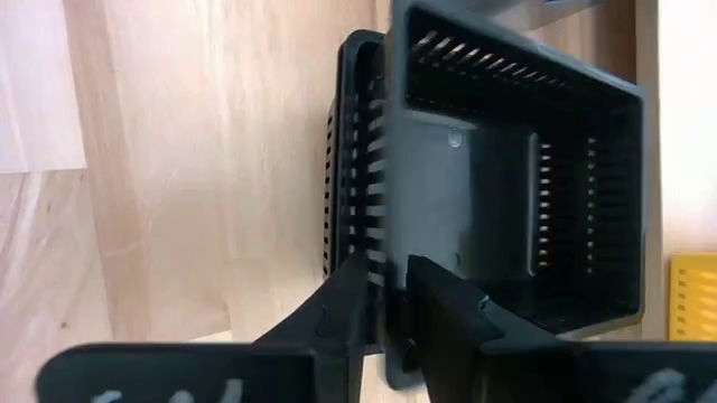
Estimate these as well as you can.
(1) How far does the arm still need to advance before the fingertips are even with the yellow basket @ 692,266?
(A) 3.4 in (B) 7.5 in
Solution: A
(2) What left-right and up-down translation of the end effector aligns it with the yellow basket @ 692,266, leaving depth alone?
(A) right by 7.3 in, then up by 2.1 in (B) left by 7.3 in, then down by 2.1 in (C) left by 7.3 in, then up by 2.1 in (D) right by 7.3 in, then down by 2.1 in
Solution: D
